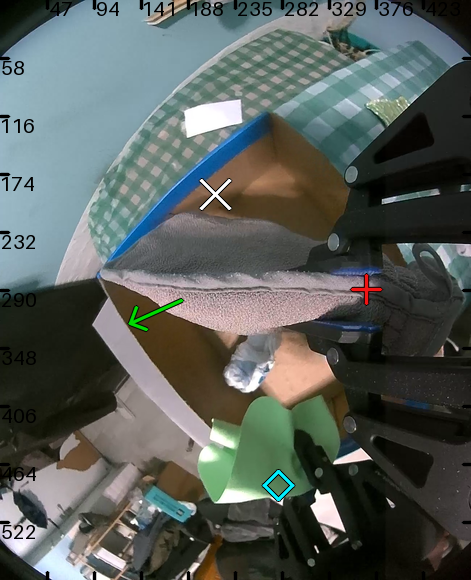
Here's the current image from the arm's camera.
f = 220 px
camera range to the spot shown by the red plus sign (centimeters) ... 8.1
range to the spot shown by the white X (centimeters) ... 21.9
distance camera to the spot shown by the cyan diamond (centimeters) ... 10.8
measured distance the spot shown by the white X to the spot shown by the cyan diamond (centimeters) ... 26.5
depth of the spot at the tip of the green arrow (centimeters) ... 20.5
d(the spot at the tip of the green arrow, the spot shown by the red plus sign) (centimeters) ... 20.2
